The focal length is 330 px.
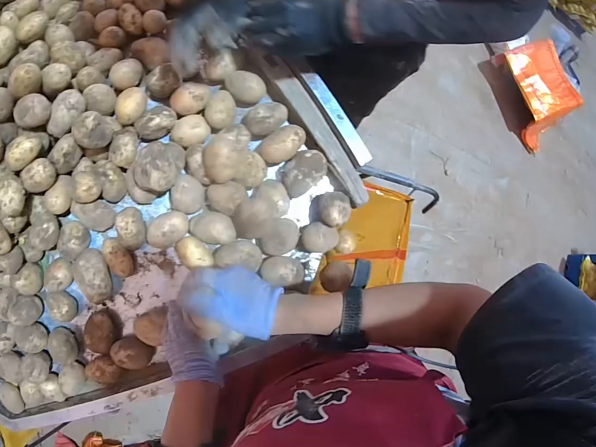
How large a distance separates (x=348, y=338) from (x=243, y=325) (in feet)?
0.372

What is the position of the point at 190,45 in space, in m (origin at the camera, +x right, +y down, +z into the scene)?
(-0.121, -0.215, 0.340)

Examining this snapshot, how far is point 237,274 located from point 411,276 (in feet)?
4.046

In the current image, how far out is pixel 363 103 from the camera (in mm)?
663

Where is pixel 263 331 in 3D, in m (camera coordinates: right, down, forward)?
(-0.034, 0.112, 0.333)

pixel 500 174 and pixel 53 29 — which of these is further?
pixel 500 174

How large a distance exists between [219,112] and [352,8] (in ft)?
0.800

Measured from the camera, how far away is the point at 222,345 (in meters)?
0.381

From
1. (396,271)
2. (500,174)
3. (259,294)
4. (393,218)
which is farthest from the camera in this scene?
(500,174)

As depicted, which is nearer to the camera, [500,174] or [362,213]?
[362,213]

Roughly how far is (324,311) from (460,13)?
14.88 inches

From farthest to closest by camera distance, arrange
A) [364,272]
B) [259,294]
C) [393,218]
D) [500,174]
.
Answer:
[500,174] > [393,218] > [364,272] > [259,294]

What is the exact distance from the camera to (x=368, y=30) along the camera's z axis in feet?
1.197

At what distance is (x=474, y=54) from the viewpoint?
1726mm

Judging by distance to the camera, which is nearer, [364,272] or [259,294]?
[259,294]

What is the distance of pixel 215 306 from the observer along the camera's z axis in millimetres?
320

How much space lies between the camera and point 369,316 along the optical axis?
322 mm

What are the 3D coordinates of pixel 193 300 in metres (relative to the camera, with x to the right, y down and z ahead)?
(-0.107, 0.080, 0.325)

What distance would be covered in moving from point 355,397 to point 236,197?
12.29 inches

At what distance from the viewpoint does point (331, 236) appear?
0.493 meters

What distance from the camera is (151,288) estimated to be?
0.469 meters

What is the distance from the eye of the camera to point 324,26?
367mm

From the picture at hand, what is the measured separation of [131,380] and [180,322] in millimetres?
189
